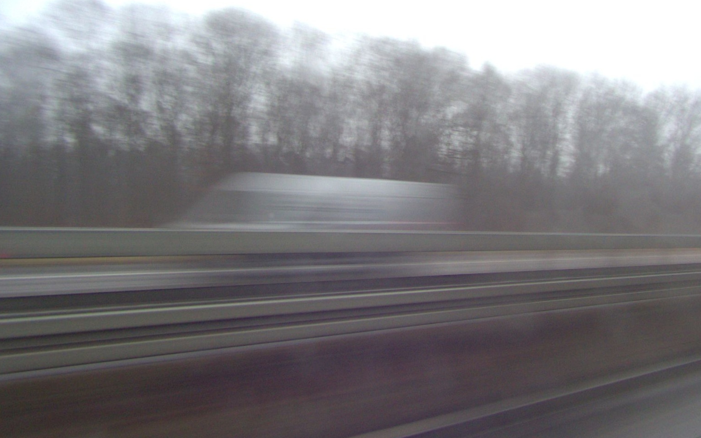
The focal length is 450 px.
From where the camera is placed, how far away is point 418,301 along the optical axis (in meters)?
4.09

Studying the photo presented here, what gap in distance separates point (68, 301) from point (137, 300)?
0.48 meters

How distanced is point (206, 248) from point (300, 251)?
0.75 metres

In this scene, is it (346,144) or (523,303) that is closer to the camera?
(523,303)

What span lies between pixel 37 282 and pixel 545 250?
16.0 feet

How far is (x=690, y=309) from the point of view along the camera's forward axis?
258 inches

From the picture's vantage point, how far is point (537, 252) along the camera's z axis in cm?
513

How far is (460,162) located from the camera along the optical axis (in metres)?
38.3

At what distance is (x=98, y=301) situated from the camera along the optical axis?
3.34 m

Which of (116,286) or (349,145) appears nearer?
(116,286)

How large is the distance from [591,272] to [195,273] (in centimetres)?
469

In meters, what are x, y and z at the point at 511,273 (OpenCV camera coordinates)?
(1.88, 0.61, 5.16)

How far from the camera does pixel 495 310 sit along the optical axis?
4577 mm

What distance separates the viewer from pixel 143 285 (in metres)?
3.66

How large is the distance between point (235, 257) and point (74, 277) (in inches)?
41.3

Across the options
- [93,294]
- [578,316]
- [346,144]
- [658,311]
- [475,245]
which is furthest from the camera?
[346,144]

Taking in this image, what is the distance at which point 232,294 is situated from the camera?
3.95 meters

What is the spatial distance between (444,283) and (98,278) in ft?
10.3

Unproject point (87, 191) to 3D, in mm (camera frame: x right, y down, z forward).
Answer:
(-1719, -174, 3098)

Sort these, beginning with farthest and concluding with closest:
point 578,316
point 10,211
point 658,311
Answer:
point 658,311 > point 578,316 > point 10,211

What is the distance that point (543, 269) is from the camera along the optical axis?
19.6ft

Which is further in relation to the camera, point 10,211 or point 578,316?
point 578,316

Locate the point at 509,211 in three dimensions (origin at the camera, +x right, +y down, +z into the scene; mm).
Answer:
(18631, -875, 51763)
